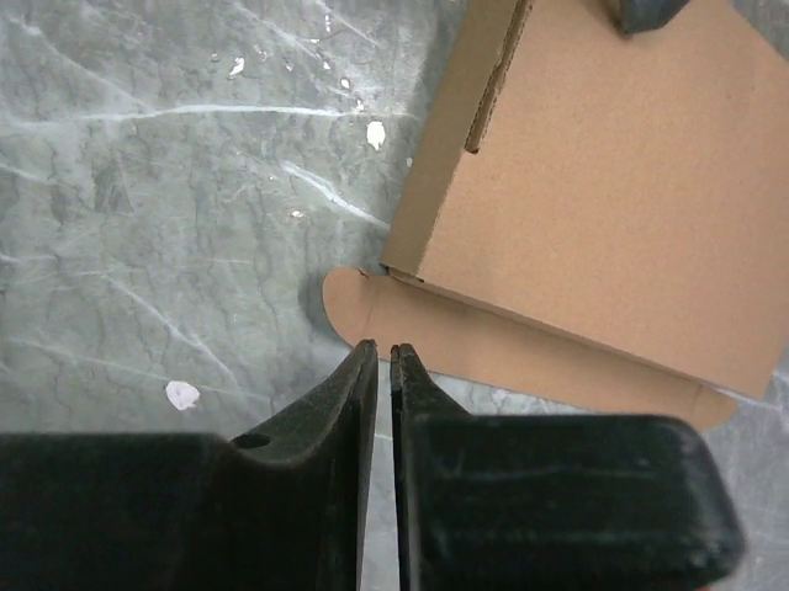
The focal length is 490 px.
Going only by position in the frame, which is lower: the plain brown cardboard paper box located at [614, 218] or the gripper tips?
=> The gripper tips.
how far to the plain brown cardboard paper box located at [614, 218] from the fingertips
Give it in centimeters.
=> 9.0 centimeters.
